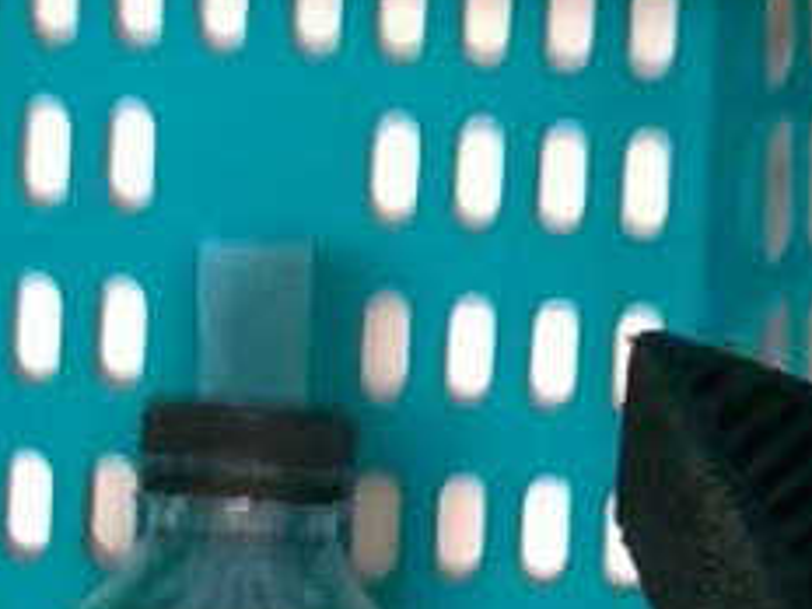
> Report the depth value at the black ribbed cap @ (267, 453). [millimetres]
248 millimetres.
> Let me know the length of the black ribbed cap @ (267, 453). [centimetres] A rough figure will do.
4 centimetres.
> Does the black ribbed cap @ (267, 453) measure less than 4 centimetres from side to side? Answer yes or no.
Yes.
